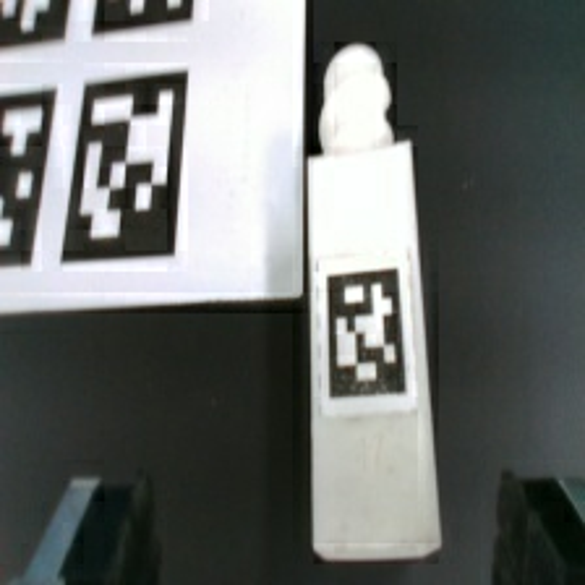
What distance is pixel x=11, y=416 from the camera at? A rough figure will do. About 15 centimeters.
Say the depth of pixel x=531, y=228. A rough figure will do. About 14 centimeters.
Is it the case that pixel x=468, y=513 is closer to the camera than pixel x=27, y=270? Yes.
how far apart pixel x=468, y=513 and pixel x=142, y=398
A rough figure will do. About 11 centimeters.
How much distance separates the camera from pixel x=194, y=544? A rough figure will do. About 13 centimeters.
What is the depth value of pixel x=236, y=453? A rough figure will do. About 14 centimeters.
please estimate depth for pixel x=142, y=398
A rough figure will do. About 15 centimeters.
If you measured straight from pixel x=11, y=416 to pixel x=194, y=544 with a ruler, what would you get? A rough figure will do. About 8 centimeters.
